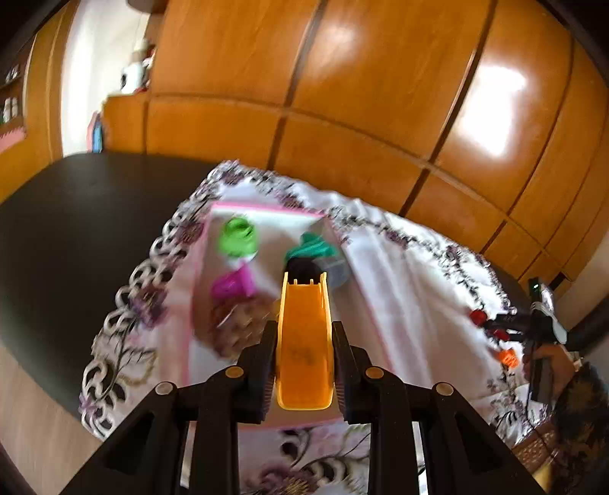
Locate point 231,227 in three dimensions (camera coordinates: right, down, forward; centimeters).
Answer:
(-8.7, -4.8, 27.5)

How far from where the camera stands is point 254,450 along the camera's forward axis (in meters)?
0.151

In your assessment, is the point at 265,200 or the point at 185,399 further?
the point at 265,200

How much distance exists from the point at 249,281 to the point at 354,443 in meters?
0.188

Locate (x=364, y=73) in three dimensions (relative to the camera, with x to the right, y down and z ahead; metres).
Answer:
(0.136, -0.420, 0.368)

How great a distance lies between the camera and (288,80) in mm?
395

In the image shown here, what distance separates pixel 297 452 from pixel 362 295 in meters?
0.187

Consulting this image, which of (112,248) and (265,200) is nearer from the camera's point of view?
(112,248)

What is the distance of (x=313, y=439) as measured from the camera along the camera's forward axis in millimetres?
169

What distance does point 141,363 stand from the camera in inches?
6.55

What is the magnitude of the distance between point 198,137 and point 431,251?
0.633 m

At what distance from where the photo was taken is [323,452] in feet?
0.527

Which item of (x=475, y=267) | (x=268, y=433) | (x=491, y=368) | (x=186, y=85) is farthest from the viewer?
(x=475, y=267)

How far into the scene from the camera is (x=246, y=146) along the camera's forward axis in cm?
50.7

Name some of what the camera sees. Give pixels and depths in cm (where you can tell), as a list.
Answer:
- dark table [68, 228]
- pink-rimmed tray [266, 203]
- wooden panelled wall [342, 95]: 41.1 cm

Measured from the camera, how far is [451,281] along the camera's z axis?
0.432m

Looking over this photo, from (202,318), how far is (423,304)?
0.322 meters

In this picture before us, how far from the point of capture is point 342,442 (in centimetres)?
16.9
